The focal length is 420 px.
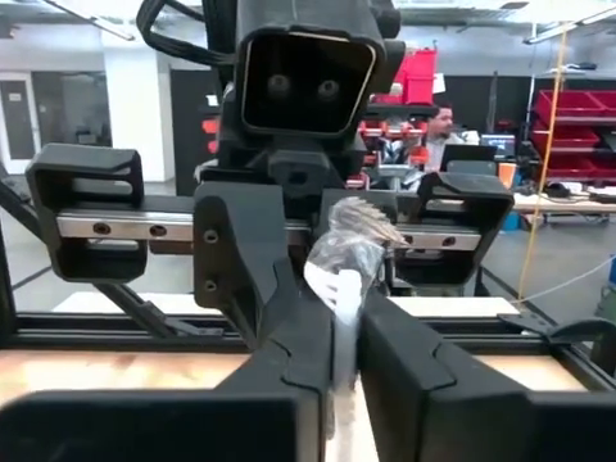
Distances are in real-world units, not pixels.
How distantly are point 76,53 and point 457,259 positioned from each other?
537.1 centimetres

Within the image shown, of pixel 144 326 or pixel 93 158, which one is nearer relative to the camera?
pixel 93 158

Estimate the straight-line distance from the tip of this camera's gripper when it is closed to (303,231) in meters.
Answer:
0.064

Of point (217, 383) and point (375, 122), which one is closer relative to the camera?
point (217, 383)

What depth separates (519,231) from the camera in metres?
4.188

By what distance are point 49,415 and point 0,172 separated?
0.566m

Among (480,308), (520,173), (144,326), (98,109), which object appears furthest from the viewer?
(98,109)

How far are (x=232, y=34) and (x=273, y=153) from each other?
0.230ft

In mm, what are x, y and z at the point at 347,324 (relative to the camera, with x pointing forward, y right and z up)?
(91, 9, -20)

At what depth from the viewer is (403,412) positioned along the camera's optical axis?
67mm

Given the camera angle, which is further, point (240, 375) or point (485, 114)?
point (485, 114)

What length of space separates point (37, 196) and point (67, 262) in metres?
0.033

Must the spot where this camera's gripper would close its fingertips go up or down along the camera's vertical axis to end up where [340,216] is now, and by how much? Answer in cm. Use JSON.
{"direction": "up", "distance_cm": 2.4}

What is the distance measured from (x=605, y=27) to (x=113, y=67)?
17.352 feet

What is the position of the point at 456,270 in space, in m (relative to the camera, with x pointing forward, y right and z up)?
(0.200, 0.071, -0.019)

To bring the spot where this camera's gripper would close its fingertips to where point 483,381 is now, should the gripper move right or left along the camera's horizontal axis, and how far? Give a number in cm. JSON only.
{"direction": "right", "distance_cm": 1.7}

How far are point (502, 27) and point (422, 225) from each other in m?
5.200

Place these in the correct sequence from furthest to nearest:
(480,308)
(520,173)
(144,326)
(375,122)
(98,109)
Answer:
(98,109) > (520,173) > (375,122) > (480,308) > (144,326)

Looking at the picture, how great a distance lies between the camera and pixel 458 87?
4.245 metres

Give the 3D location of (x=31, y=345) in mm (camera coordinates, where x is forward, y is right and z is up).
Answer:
(528, -361, -150)

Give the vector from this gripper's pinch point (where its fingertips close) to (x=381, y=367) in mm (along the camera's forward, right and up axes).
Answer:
(-31, 6, -7)

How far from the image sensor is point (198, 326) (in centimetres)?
55.8

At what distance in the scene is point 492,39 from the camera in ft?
14.589

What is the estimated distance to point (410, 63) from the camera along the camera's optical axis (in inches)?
76.86

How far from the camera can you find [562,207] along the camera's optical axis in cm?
196.6

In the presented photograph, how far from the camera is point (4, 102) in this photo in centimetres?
424.6

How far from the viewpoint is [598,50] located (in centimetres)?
437.4
